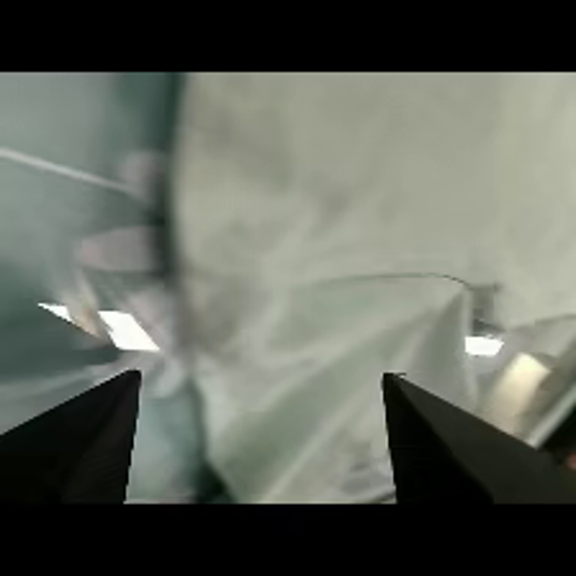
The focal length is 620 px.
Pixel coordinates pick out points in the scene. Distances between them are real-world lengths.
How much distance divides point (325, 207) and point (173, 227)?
0.06 m

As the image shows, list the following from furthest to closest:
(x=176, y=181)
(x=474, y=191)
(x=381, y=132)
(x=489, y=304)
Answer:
(x=489, y=304) → (x=474, y=191) → (x=381, y=132) → (x=176, y=181)

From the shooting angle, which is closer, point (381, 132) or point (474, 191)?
point (381, 132)

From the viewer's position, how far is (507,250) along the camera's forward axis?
0.33 m

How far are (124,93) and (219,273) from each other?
65 mm

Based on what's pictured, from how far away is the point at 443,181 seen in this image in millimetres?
241

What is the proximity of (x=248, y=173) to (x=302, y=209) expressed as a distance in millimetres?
30

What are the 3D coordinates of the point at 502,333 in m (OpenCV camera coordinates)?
(0.152, 0.023, 0.401)

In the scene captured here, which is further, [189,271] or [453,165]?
[453,165]

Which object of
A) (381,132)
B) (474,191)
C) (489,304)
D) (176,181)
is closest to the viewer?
(176,181)

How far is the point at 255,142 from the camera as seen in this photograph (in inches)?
6.40

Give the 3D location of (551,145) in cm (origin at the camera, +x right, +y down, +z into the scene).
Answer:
(13.2, -7.1, 28.8)

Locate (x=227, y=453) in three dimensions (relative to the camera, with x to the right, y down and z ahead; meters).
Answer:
(-0.017, 0.065, 0.259)

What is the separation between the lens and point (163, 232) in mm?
166

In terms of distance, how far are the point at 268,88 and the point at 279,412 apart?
0.15 meters

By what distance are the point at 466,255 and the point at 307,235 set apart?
12.5 centimetres

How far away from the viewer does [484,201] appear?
10.82 inches

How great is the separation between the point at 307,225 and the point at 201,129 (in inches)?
2.34

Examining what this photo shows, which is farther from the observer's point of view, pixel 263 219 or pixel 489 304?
pixel 489 304

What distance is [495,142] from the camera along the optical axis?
0.25 meters

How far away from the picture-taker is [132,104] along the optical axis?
138 mm

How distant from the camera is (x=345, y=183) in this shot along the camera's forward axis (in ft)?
0.65

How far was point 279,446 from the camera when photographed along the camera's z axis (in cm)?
28.5
